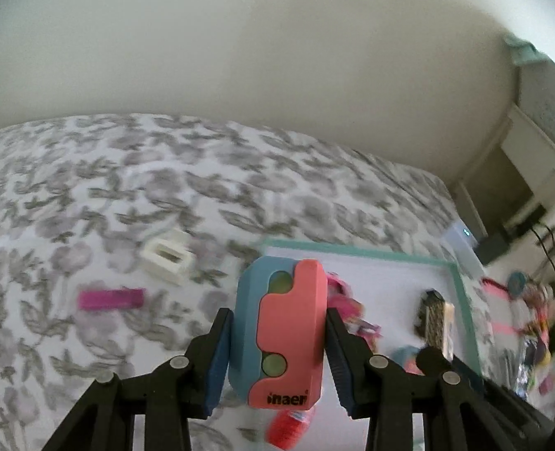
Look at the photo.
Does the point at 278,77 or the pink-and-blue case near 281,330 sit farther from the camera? point at 278,77
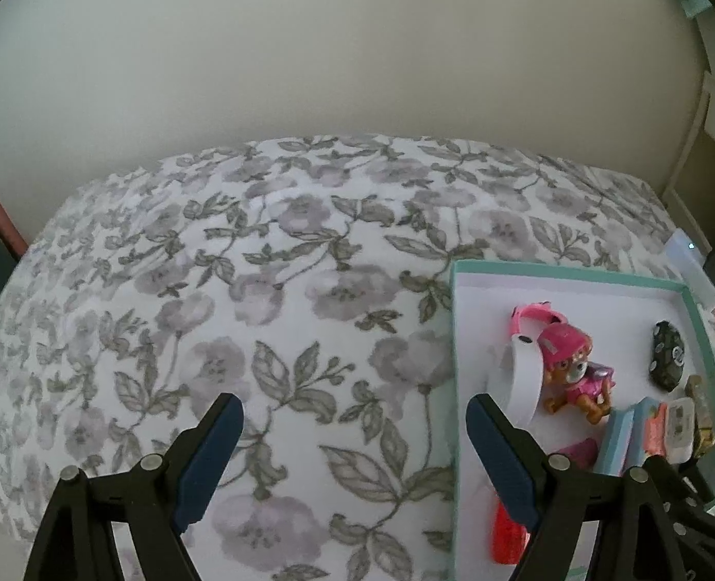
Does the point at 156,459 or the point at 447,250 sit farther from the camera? point at 447,250
